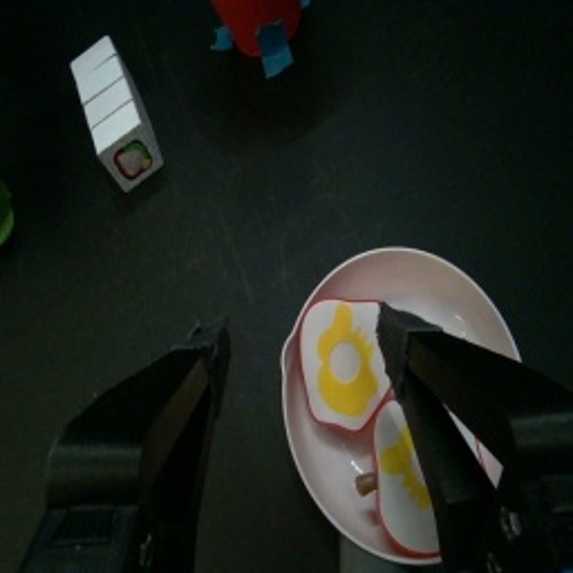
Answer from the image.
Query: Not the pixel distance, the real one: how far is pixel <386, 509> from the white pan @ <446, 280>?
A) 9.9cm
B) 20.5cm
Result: A
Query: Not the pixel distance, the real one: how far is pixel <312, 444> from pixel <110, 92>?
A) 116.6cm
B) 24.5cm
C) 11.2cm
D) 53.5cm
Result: B
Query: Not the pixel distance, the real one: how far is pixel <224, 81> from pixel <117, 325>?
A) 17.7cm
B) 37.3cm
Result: A
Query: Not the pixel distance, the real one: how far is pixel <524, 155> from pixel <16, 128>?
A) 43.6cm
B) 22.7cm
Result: A
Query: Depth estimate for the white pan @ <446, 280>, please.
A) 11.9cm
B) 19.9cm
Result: B
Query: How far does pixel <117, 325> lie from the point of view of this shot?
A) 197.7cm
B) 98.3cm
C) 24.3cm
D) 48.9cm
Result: C
